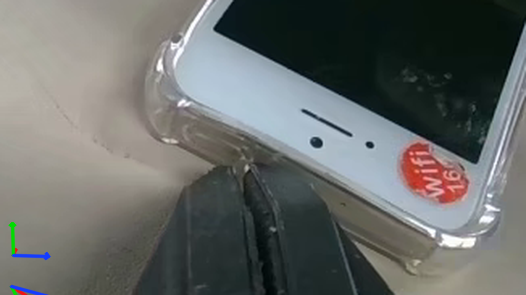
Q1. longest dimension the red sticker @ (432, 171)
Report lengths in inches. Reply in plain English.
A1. Around 0.5 inches, longest side.

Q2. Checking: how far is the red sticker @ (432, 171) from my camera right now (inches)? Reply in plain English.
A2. 4.0 inches, roughly.

